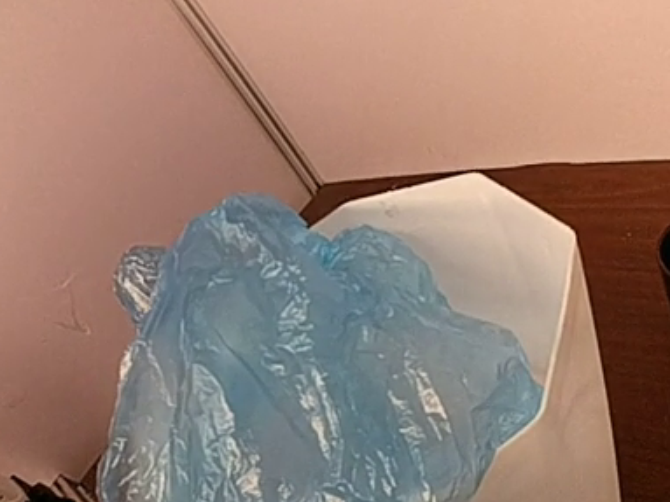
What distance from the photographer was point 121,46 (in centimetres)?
92.4

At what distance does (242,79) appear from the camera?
1.07m

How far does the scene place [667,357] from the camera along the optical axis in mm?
466

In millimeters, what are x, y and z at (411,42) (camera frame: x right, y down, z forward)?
(108, -294, 800)

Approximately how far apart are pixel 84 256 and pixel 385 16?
0.58 m

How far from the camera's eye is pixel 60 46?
850 mm

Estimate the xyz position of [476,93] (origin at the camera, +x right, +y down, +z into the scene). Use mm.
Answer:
(197, -221, 796)

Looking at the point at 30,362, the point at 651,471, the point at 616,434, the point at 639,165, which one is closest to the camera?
the point at 651,471

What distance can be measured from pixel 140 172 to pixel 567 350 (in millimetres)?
873

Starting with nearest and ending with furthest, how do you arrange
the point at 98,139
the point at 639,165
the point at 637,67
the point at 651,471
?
the point at 651,471 → the point at 637,67 → the point at 639,165 → the point at 98,139

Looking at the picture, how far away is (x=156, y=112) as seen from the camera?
975mm

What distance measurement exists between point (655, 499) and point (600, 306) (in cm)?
22.1

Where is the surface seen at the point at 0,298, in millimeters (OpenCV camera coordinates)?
(-504, 65, 797)

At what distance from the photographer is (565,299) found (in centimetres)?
21.2

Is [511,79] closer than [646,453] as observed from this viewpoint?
No

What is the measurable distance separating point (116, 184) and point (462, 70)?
569 millimetres

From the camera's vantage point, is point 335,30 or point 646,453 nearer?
point 646,453

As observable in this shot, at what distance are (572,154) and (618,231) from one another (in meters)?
0.18

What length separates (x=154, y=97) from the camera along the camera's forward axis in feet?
3.18

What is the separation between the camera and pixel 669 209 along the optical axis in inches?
23.55

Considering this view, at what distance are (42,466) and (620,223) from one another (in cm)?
90.3

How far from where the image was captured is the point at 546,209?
0.72 m

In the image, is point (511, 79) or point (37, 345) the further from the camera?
point (37, 345)
